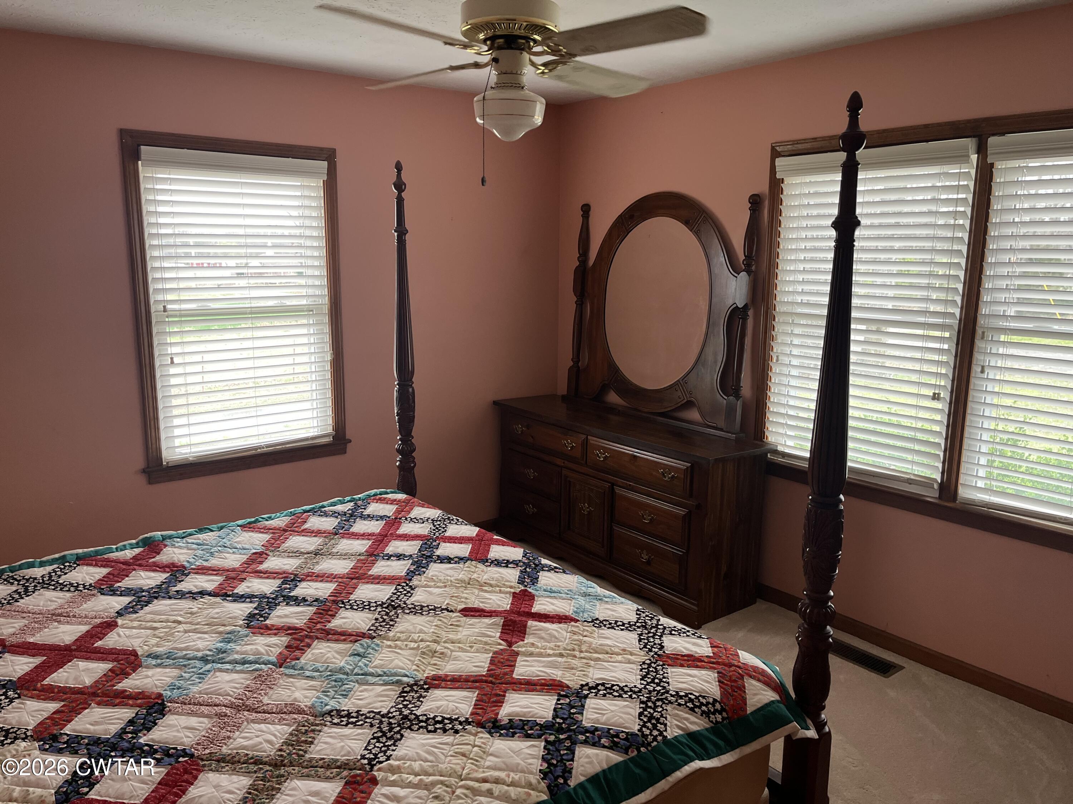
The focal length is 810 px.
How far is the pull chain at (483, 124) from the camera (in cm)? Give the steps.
Endpoints: (492, 60), (484, 186)
Actual size ≈ 31.4 cm
Size in pixels = √((492 − 484)² + (186 − 60)²) = 126 px
Depth = focal length × actual size ÷ size in pixels = 810 × 31.4 ÷ 126 = 201.9 cm
